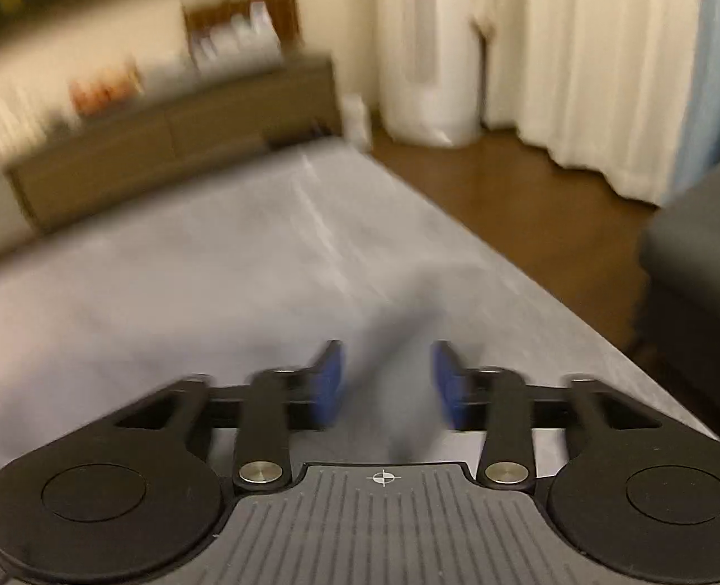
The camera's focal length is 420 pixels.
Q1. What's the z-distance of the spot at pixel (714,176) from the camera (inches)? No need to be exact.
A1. 23 inches

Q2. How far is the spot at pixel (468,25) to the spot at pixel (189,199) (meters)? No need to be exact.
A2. 1.30 meters

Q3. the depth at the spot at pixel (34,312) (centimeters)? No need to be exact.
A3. 34 centimeters

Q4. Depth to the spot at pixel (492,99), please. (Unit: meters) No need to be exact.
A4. 1.50 meters

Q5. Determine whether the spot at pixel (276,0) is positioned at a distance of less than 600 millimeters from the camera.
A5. No

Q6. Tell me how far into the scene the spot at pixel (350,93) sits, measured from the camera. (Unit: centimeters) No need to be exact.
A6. 170 centimeters

